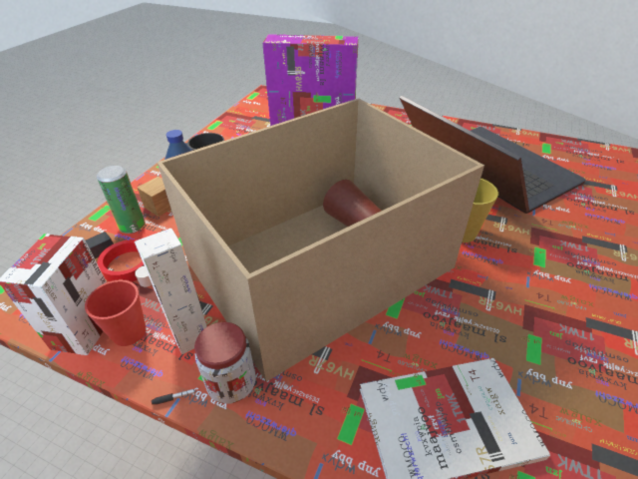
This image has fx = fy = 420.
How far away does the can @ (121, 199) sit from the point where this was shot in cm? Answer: 80.2 cm
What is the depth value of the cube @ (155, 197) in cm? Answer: 87.3 cm
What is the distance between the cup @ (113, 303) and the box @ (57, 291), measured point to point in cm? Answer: 10.4 cm
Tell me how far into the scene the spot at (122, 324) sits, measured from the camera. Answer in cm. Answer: 61.9 cm
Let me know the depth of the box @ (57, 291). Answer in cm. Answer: 57.2 cm
